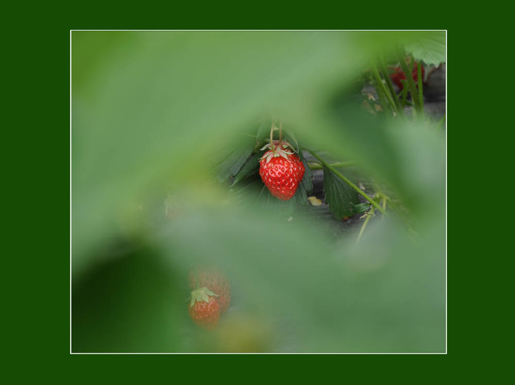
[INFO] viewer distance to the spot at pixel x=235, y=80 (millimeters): 345
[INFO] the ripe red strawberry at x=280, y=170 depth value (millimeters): 542
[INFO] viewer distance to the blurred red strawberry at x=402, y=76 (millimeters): 600
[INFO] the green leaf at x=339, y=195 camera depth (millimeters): 583
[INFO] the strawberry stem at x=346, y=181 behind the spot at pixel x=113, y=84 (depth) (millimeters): 215
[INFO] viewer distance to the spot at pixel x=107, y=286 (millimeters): 387
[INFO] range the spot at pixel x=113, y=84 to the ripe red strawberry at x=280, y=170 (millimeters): 218
